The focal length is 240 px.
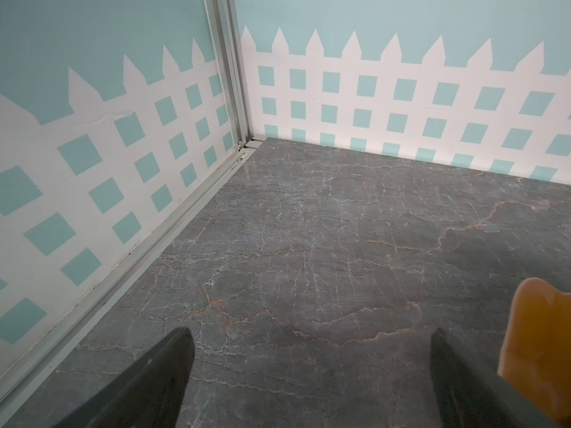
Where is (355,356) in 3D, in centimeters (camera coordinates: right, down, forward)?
(5.6, 10.5, 18.6)

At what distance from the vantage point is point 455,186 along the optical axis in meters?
0.320

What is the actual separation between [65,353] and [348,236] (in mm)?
272

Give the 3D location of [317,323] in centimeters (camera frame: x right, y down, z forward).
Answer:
(2.9, 8.8, 20.7)

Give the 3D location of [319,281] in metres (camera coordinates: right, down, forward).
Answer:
(0.035, 0.062, 0.235)

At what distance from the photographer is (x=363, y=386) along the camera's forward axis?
17.3 cm

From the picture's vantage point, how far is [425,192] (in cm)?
31.6

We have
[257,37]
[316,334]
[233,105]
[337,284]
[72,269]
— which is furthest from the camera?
[233,105]

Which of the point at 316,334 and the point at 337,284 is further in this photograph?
the point at 337,284

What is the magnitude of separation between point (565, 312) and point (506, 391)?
0.469 feet

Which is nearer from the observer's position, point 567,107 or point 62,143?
point 62,143

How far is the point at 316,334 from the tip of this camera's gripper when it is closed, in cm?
11.7

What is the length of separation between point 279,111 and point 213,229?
0.273m

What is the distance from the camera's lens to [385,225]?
27.9cm

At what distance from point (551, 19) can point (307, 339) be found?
44.3cm

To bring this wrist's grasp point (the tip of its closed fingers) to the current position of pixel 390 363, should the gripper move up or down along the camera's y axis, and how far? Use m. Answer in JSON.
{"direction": "down", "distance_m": 0.060}

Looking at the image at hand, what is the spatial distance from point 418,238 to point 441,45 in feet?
0.851

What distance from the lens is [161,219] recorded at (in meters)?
0.379

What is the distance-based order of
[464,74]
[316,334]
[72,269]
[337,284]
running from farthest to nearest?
[464,74] → [72,269] → [337,284] → [316,334]

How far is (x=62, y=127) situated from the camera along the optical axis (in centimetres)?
24.8

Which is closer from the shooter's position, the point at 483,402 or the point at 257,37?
the point at 483,402

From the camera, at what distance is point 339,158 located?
0.391 metres

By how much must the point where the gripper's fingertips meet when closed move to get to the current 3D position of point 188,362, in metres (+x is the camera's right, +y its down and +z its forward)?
(-0.046, 0.006, 0.004)

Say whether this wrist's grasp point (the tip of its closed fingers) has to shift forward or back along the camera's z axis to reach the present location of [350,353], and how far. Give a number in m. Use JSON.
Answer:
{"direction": "forward", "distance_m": 0.093}

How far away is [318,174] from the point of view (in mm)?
361

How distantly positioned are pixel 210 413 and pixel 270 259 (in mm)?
124

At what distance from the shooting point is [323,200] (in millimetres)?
319
